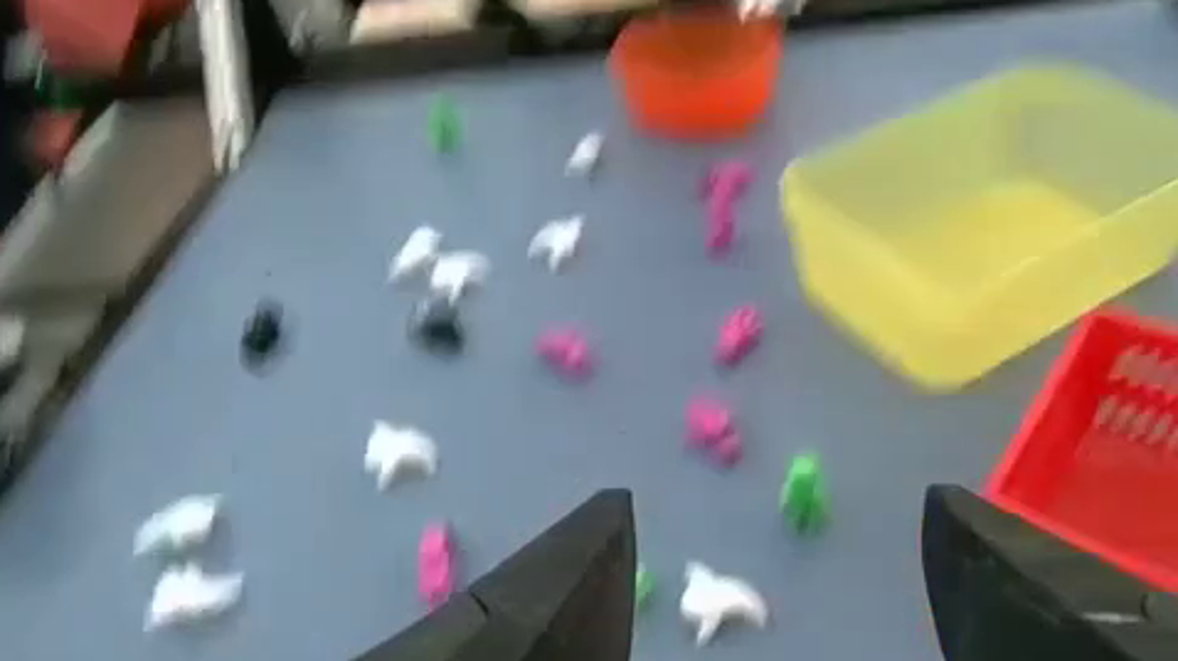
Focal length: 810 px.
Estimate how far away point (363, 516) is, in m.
0.36
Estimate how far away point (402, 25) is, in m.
0.70
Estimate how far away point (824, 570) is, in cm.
31.2
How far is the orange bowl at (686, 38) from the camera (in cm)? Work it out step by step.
True span ~ 11.2 cm
Edges: (612, 71), (777, 71)
Span in the image = 777 - 612 = 165 px
Distance from the camera = focal length * true span / span in the image = 810 * 11.2 / 165 = 55.0 cm
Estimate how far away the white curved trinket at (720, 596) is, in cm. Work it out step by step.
True span ~ 2.9 cm
Edges: (680, 608), (753, 587)
Span in the image = sqrt((753 - 680)**2 + (608 - 587)**2) = 76 px
Distance from the camera = focal length * true span / span in the image = 810 * 2.9 / 76 = 30.9 cm
